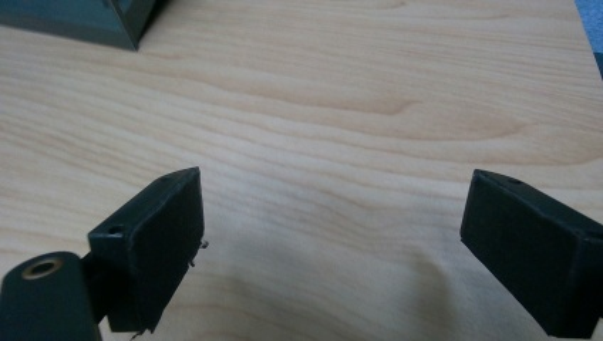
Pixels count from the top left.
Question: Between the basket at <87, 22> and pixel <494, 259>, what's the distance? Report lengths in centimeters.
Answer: 23.3 cm

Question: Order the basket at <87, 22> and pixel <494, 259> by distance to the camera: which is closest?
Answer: pixel <494, 259>

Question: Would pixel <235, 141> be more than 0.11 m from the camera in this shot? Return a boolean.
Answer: true

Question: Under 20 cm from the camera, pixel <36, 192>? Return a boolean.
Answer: true

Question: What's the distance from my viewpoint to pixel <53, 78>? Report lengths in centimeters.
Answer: 17.4 cm

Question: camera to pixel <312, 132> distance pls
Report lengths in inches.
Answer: 5.8 in

